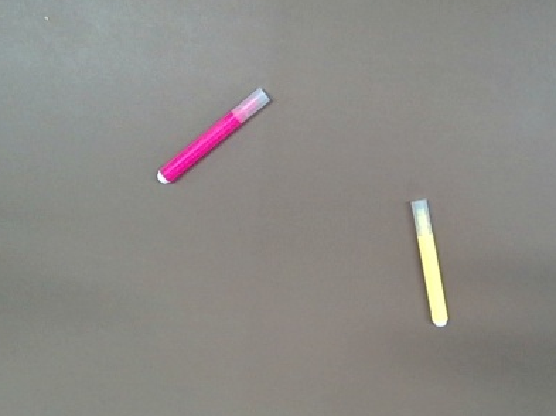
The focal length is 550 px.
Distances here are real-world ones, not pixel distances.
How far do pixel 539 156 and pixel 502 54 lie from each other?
0.104m

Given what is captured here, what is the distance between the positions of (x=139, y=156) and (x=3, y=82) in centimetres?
14.7

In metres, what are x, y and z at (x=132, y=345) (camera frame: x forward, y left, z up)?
(0.592, 0.155, -0.148)

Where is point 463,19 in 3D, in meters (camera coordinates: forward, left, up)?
(0.509, -0.174, 0.177)

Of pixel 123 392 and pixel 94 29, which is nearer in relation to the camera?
pixel 94 29

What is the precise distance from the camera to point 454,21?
1.674ft

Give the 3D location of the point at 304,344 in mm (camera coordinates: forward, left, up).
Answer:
(571, -29, -145)

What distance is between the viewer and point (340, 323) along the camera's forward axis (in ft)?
1.851

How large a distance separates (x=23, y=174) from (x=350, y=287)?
34.9 centimetres

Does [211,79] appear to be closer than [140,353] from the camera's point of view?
Yes

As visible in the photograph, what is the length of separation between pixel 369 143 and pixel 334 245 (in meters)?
0.107

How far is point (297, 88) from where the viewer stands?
535mm

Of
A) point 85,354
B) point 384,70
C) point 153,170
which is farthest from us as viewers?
point 85,354

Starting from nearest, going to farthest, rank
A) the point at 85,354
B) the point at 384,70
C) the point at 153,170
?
1. the point at 384,70
2. the point at 153,170
3. the point at 85,354

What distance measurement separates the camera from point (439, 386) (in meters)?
0.563

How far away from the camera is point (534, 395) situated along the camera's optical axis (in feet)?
1.814

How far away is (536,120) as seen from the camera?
1.686 feet

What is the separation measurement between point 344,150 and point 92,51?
259mm

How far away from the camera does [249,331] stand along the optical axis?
57.6cm

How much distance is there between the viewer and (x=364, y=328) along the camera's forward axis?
562mm

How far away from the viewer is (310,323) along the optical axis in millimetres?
567

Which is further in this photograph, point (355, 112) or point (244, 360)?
point (244, 360)

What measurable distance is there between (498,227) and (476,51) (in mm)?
171
